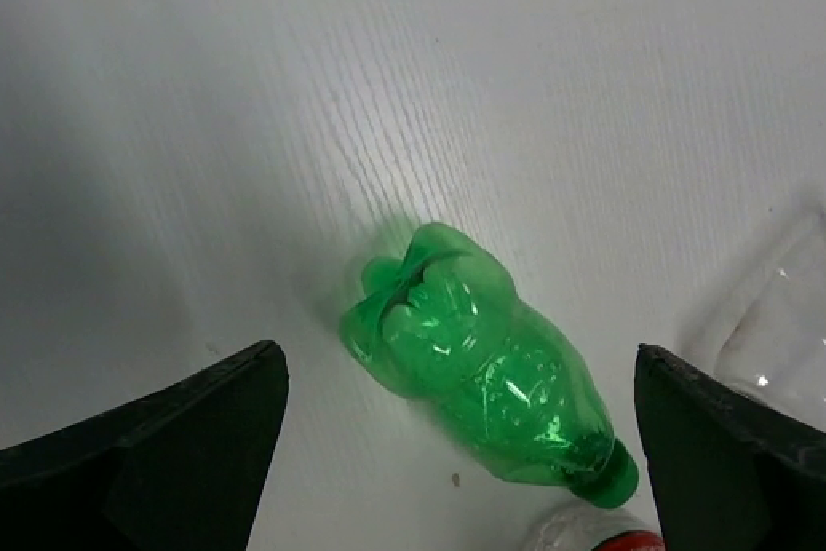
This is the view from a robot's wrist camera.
How far left or right should I steer the arm to line up with the green bottle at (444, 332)? Report lengths in centimetres. Format: JSON Use signs: + is left. Answer: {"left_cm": 0.7}
Suppose you drive the end effector forward by 6.7 cm. Would you still come up short of the green bottle? Format: JSON Answer: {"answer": false}
